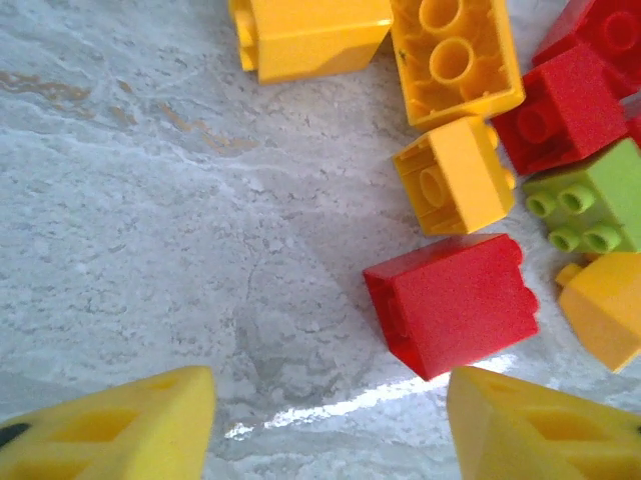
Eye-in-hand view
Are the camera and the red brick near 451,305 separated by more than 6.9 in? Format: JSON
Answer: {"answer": false}
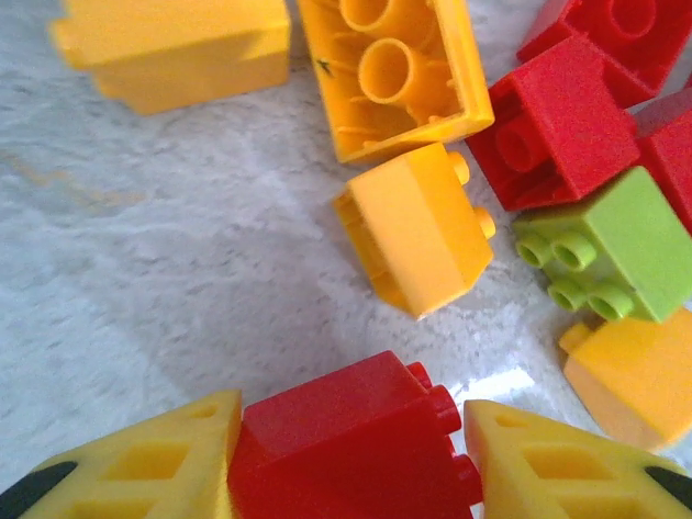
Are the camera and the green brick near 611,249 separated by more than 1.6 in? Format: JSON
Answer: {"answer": true}
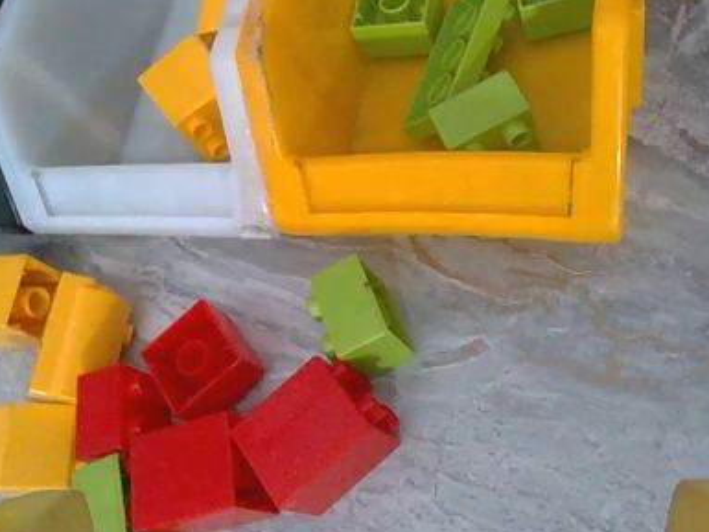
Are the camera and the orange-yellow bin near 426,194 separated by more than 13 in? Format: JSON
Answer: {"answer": false}
